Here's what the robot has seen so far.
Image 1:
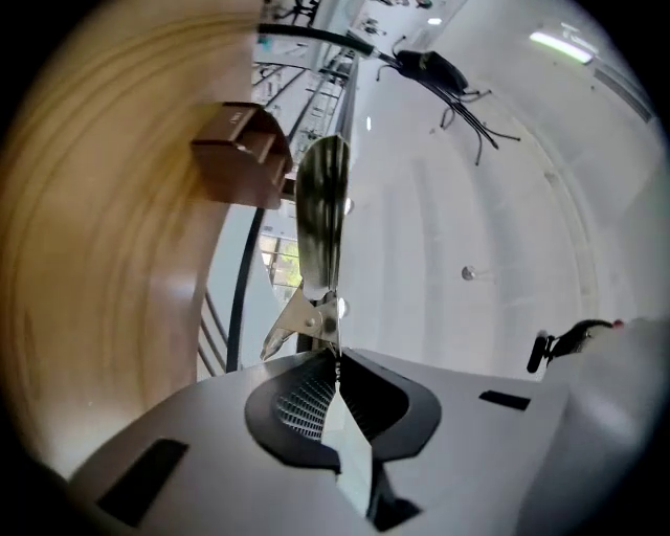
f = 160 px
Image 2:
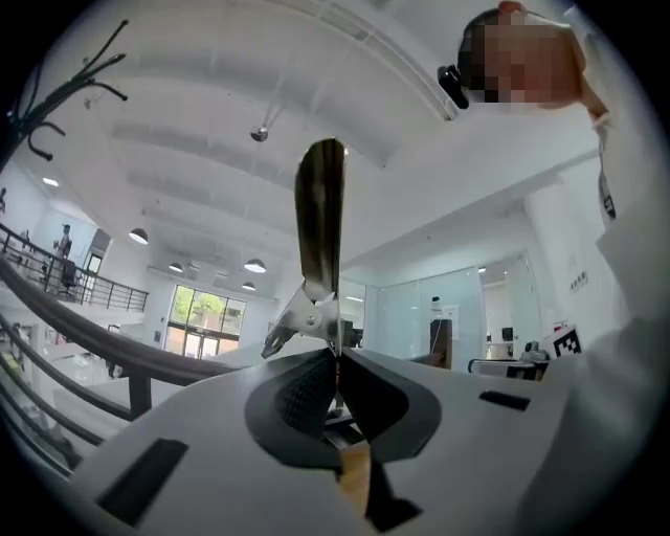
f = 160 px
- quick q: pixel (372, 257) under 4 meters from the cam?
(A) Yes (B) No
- A
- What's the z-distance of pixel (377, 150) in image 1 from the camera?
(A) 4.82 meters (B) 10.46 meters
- A
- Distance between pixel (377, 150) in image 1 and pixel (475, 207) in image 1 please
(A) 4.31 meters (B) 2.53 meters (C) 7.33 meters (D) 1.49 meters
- A
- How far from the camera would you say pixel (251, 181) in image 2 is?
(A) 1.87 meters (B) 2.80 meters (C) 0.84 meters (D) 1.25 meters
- B
